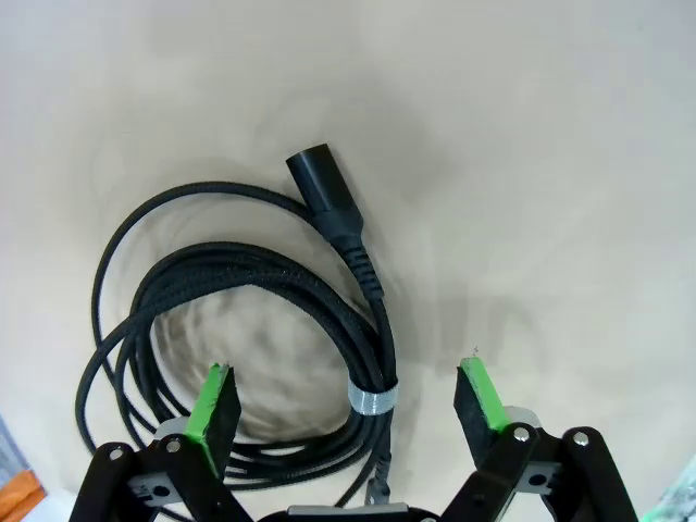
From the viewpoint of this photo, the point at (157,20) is 12.1 cm away.
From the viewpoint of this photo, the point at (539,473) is 9.0 cm away.
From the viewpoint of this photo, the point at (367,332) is 14.4 cm away.
